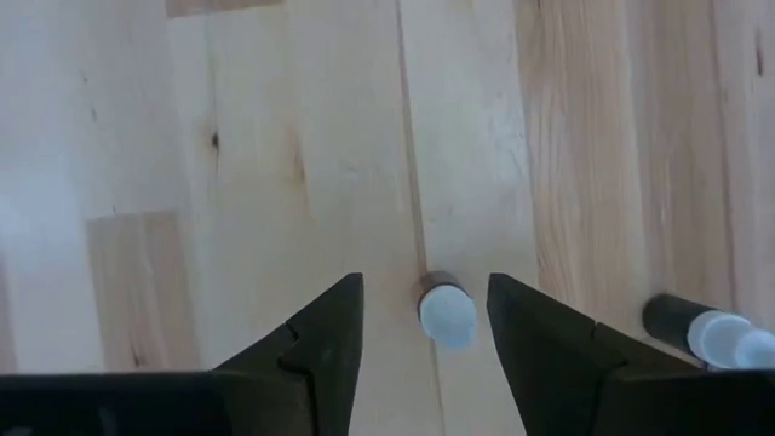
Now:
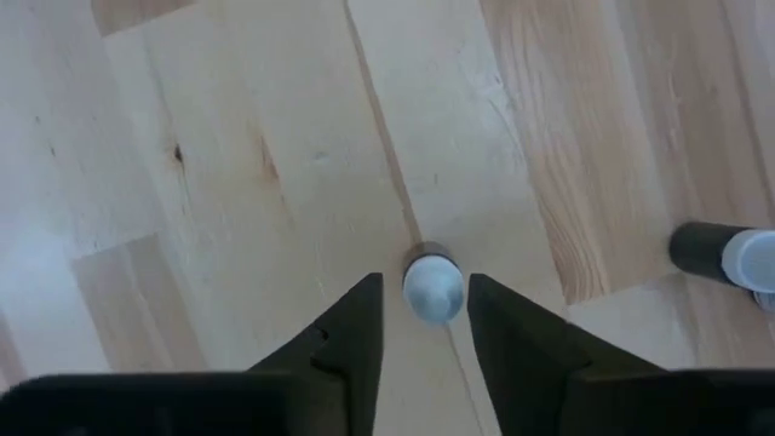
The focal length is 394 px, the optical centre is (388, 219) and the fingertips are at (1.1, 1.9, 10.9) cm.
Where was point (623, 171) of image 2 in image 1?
[615, 236]
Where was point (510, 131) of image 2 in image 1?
[524, 183]
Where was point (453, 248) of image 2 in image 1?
[460, 279]
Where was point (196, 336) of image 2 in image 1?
[194, 318]
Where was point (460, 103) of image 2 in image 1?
[485, 149]
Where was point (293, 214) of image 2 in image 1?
[314, 220]
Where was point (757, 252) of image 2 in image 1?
[718, 331]
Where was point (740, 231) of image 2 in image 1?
[707, 310]
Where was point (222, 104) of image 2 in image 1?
[267, 104]
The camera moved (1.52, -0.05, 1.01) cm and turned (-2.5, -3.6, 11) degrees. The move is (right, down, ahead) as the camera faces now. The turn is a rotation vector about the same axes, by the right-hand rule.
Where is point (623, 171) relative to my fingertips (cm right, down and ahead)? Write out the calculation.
Match in image 1: (615, 236)
Lens distortion: small
With the camera's turn undone = (615, 236) rotated by (2.5, 3.6, -11) degrees = (647, 171)
Parallax in x = 647 - 623 = 24 px
Pixels from centre = 647 - 388 = 259 px
Depth = (focal length * move right - pixels from centre * move ahead) / parallax = (394 * 1.52 - 259 * 1.01) / 24 = (598.88 - 261.59) / 24 = 337.29 / 24 = 14.1 cm
Right of the camera = (x - centre x) * depth / focal length = (623 - 388) * 14.1 / 394 = 8.4 cm
Down from the camera = (y - centre y) * depth / focal length = (171 - 219) * 14.1 / 394 = -1.7 cm
Offset = (right, down, depth) - fingertips = (8.4, -1.7, 14.1) - (1.1, 1.9, 10.9) = (7.3, -3.6, 3.2) cm
Would closing now pinch that exact spot? no
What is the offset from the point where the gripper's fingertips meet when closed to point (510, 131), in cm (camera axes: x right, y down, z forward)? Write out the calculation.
Match in image 1: (524, 183)
Lens distortion: small
With the camera's turn undone = (524, 183) rotated by (2.5, 3.6, -11) degrees = (542, 136)
Parallax in x = 542 - 510 = 32 px
Pixels from centre = 542 - 388 = 154 px
Depth = (focal length * move right - pixels from centre * move ahead) / parallax = (394 * 1.52 - 154 * 1.01) / 32 = (598.88 - 155.54) / 32 = 443.34 / 32 = 13.9 cm
Right of the camera = (x - centre x) * depth / focal length = (510 - 388) * 13.9 / 394 = 4.3 cm
Down from the camera = (y - centre y) * depth / focal length = (131 - 219) * 13.9 / 394 = -3.1 cm
Offset = (right, down, depth) - fingertips = (4.3, -3.1, 13.9) - (1.1, 1.9, 10.9) = (3.2, -5.0, 3.0) cm
Would closing now pinch that exact spot? no
